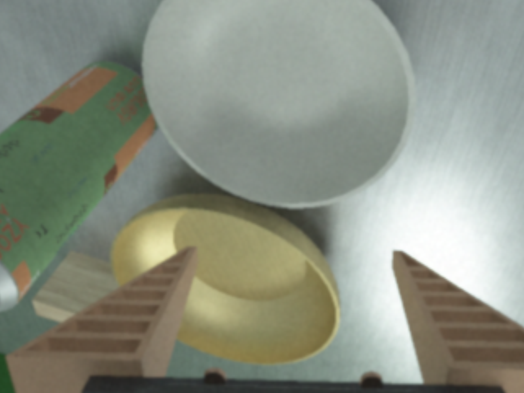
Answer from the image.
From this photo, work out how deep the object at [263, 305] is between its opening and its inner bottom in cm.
3.6
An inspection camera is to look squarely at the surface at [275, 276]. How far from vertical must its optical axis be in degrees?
0
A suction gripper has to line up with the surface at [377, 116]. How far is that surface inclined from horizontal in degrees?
40
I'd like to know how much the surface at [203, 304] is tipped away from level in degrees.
39
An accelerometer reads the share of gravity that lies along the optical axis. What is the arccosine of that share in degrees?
44
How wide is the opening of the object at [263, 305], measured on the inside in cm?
15.2
